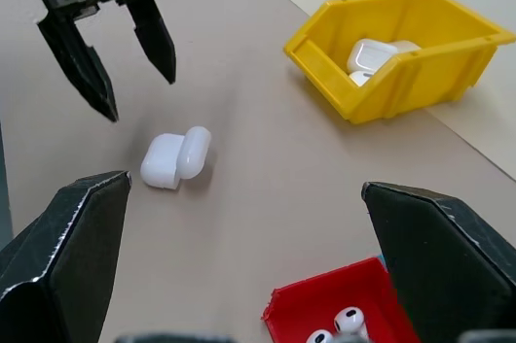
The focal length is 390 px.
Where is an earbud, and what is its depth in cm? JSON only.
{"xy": [350, 319], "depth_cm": 22.1}
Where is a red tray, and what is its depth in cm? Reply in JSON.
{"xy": [302, 307], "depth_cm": 23.2}
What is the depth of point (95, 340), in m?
0.072
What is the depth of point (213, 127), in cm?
35.4
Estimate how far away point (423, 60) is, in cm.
31.0
